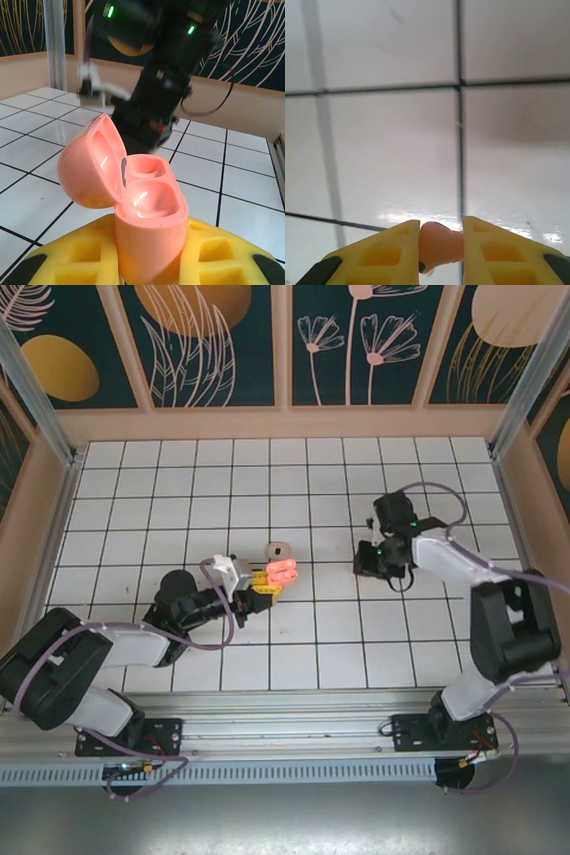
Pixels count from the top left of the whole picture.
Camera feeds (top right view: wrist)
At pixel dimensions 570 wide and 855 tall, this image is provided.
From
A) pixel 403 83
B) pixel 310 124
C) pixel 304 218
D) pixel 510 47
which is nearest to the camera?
pixel 510 47

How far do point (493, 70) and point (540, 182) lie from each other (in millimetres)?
67

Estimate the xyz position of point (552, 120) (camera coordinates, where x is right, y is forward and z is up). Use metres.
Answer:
(0.065, 0.120, 0.012)

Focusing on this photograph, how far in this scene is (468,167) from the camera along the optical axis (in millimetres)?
140

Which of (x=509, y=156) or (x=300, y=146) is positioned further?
(x=300, y=146)

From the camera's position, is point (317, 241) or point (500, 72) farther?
point (317, 241)

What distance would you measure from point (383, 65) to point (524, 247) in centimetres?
12.5

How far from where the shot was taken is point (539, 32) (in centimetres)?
11.4

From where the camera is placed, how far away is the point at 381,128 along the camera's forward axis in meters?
0.156

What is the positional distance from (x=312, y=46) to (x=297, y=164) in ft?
0.300

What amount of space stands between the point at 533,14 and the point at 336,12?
0.117 metres

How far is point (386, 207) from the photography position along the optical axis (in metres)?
0.167

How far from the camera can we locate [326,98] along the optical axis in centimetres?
16.6

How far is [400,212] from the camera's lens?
0.164 m

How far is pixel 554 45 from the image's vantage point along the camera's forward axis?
4.44 inches

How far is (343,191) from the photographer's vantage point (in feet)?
0.583

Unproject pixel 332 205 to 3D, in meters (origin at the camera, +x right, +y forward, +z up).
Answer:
(-0.075, 0.185, -0.050)
